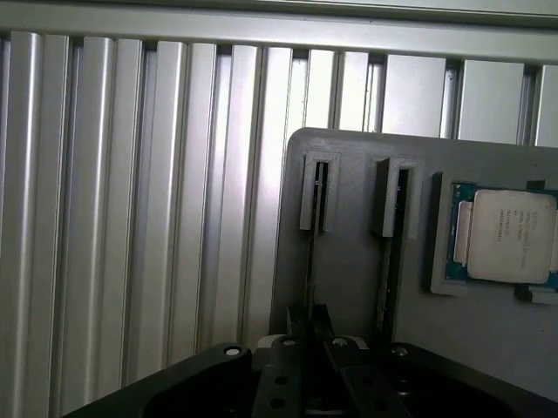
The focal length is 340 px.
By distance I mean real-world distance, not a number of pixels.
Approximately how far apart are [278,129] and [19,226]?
14.9 cm

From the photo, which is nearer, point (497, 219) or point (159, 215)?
point (497, 219)

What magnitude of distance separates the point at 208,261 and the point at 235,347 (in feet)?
0.28

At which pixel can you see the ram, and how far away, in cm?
[311,256], 16.1 cm

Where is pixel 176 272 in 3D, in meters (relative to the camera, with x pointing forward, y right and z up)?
(0.182, -0.054, -0.031)

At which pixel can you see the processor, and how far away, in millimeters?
(511, 235), 154 millimeters

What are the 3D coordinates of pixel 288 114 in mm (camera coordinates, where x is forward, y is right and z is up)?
(178, 5, 51)

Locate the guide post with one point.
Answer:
[318,187]

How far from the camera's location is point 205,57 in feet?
0.59

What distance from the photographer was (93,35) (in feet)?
0.59

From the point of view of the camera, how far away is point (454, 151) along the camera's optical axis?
0.550ft

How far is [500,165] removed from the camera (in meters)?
0.17

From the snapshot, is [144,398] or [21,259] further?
[21,259]

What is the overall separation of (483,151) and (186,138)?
150mm

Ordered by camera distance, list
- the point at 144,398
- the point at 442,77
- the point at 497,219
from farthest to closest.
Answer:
the point at 442,77 → the point at 497,219 → the point at 144,398

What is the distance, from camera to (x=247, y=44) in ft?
0.59

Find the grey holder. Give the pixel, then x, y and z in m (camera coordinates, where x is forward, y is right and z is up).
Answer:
[349, 279], at (0.170, 0.035, -0.033)

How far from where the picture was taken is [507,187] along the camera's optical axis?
0.544ft

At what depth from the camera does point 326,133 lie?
0.17m

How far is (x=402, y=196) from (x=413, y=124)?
4.8cm

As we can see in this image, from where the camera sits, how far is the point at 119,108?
0.594 ft
